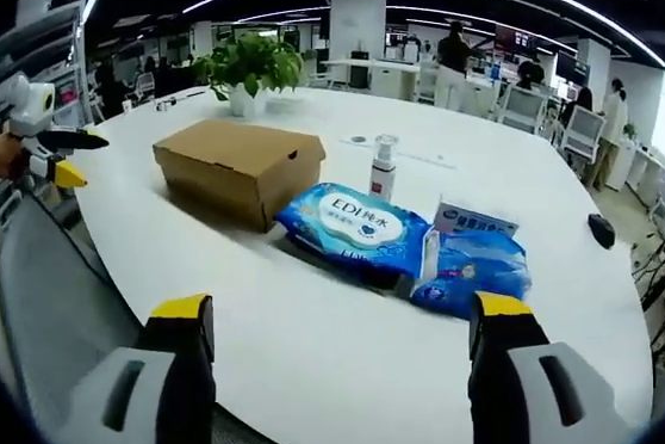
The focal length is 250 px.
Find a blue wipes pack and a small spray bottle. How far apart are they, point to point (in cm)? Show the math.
Blue wipes pack: pixel (355, 228), depth ≈ 29.3 cm
Small spray bottle: pixel (384, 167), depth ≈ 33.1 cm
Offset in the image plane ≈ 8.5 cm
Depth offset = 33.1 - 29.3 = 3.8 cm
Distance = √(offset in the image plane² + depth offset²) = √(8.5² + 3.8²) = 9.3 cm
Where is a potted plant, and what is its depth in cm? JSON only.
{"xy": [252, 66], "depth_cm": 69.7}
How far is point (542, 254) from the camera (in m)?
0.293
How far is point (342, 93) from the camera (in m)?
1.161
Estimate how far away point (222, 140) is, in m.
0.387
